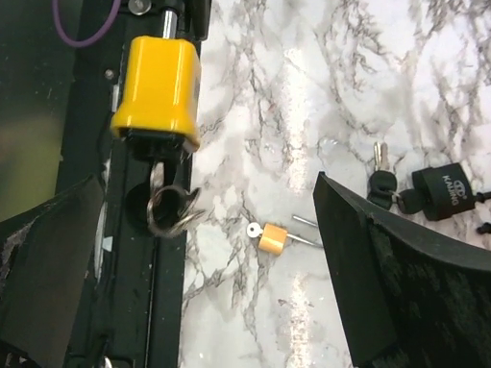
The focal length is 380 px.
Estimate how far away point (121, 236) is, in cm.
43.1
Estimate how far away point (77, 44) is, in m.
0.460
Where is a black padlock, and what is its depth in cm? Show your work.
Position in the image: (444, 185)
Opposite edges: (436, 168), (453, 215)
Size in the image = sqrt((453 - 436)**2 + (215 - 168)**2) = 50 px
Actual size ~ 5.2 cm
Depth = focal length * actual size / size in the image = 380 * 5.2 / 50 = 39.5 cm
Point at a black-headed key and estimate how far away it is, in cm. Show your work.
Position in the image: (382, 181)
Opposite edges: (371, 174), (396, 178)
Size in the image = sqrt((396 - 371)**2 + (178 - 174)**2) = 25 px
Actual size ~ 2.6 cm
Depth = focal length * actual size / size in the image = 380 * 2.6 / 25 = 39.5 cm
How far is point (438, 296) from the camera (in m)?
0.065
